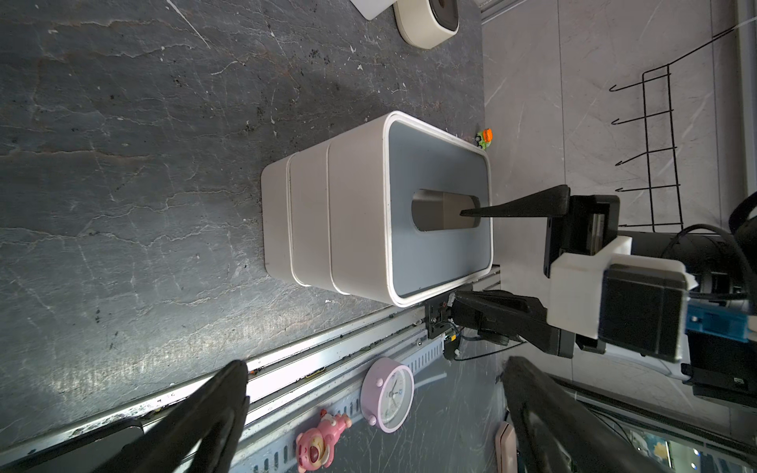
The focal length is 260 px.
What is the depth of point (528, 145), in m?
0.757
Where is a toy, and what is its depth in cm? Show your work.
Pixel: (316, 442)
Opposite edges: (303, 433), (334, 449)
Size in the image = √((334 - 303)² + (449 - 433)²) = 35 px
Real size ≈ 3.7 cm
Depth = focal length · real size / size in the image = 260 · 3.7 / 35 = 27.5 cm
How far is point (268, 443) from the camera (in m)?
0.283
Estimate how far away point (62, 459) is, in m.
0.178
